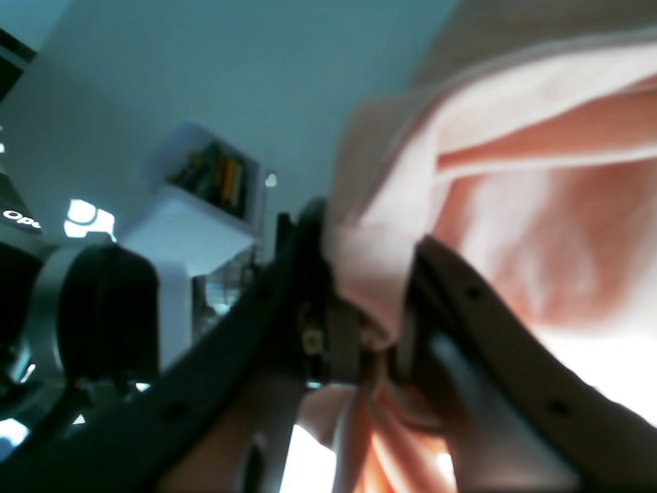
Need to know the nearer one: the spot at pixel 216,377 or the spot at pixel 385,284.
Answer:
The spot at pixel 216,377
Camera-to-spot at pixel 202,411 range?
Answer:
5.8 cm
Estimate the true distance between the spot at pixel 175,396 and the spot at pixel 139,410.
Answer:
0.5 cm
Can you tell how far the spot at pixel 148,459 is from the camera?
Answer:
5.0 cm
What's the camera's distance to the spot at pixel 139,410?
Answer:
5.9 cm
